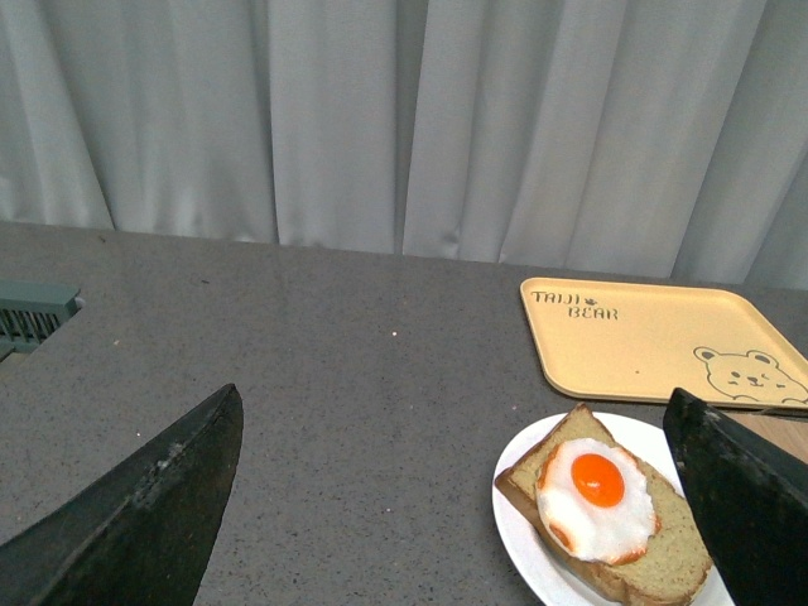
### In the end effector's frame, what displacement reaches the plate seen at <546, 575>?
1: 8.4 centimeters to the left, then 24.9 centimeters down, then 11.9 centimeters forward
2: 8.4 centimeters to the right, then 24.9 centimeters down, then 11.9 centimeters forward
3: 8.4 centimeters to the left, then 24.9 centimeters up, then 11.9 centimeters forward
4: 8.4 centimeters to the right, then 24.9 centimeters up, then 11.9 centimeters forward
2

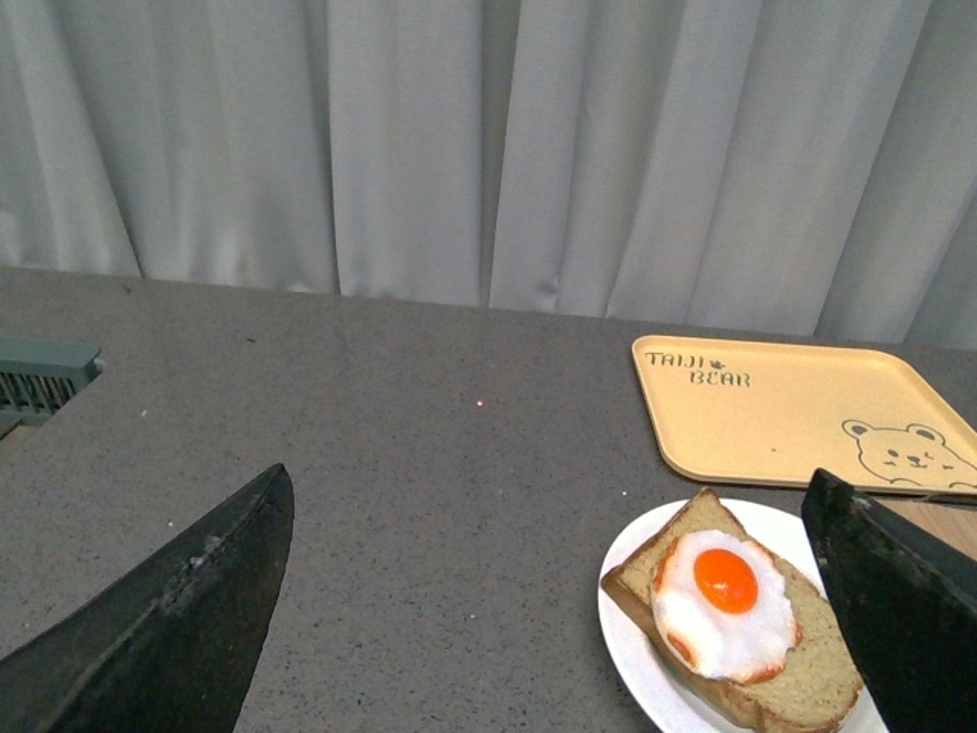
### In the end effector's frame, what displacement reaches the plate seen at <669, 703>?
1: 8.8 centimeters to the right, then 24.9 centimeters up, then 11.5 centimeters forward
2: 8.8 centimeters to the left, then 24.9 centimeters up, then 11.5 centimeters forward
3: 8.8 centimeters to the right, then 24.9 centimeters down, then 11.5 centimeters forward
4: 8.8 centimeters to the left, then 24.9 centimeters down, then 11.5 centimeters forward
3

